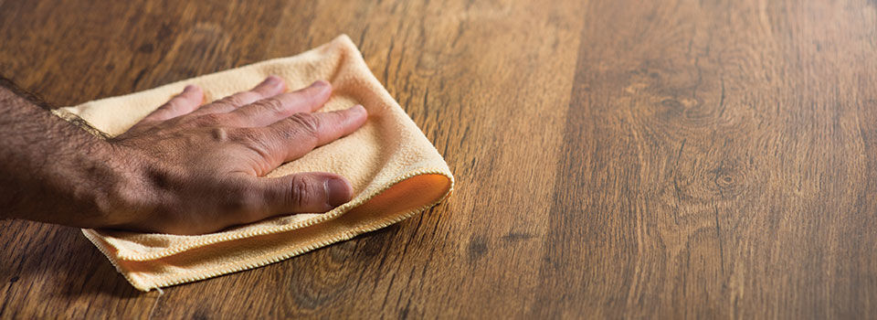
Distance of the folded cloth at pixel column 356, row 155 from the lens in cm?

71.3

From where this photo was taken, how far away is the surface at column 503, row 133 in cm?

75.2

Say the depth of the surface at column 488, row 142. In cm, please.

74.7

